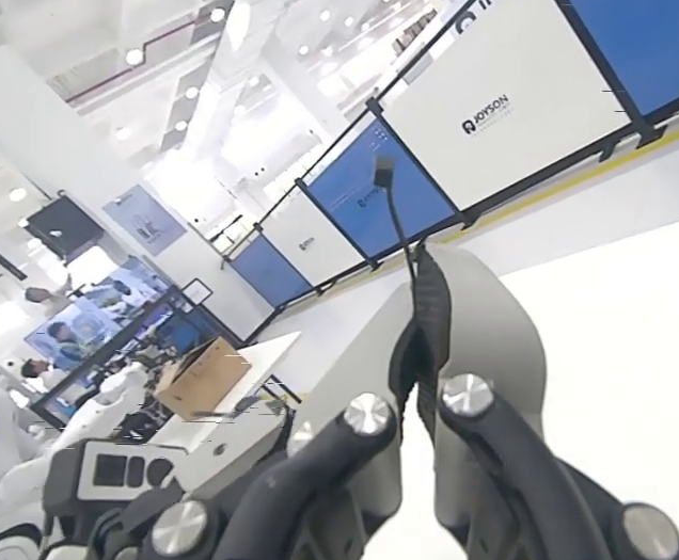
Who's closer to the camera, the spot at <338, 108> or the spot at <558, 245>?
=> The spot at <558, 245>
Tell which is farther away: the spot at <579, 361> or the spot at <534, 316>.
=> The spot at <534, 316>
Could you estimate how far the spot at <191, 267> is from the camera? Report lengths in feet.
=> 19.0 feet
Camera-to-spot at <280, 255> range? Report lengths in feet.
=> 17.8 feet
I'm wondering how far the spot at <534, 316> is from the spot at <558, 245>. Report lengths in feet.
=> 5.6 feet
How far away does the spot at <170, 14> sit from the point where this was shot? Report lengths in feet.
=> 18.4 feet
